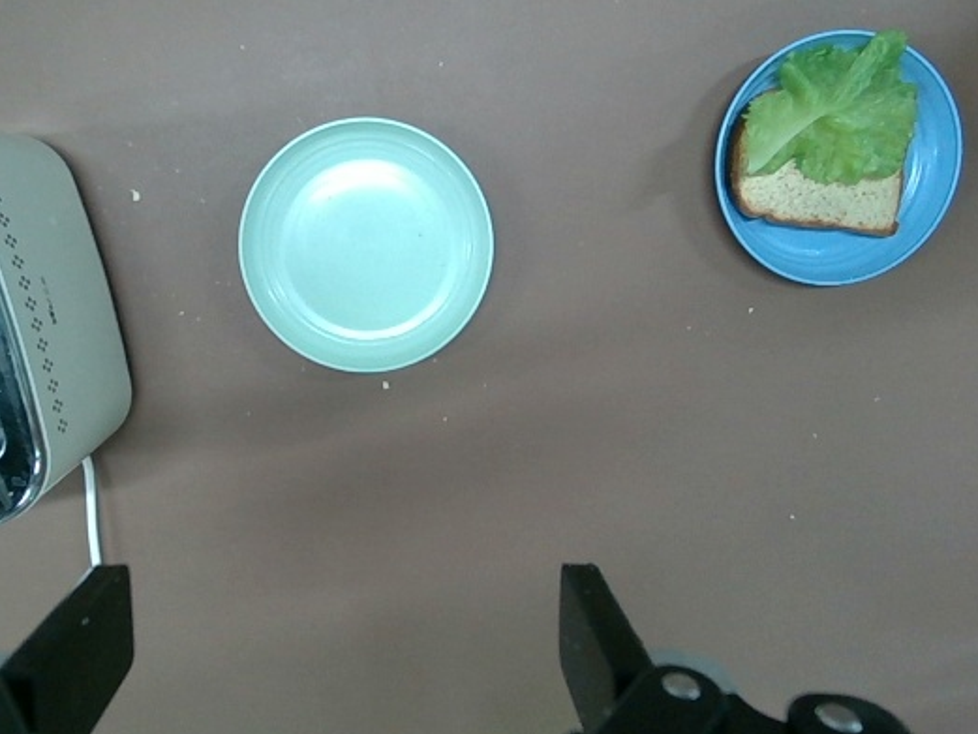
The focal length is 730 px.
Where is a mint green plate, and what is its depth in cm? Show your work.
Location: (365, 235)
Edge pixels: (239, 244), (492, 244)
Apparent size = 492 - 239 = 253 px
Real size ≈ 19.8 cm
Depth = focal length × real size / apparent size = 730 × 19.8 / 253 = 57.1 cm
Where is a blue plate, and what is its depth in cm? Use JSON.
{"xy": [811, 258], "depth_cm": 58.8}
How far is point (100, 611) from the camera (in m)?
0.135
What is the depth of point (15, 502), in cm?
43.0
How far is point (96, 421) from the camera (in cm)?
51.8
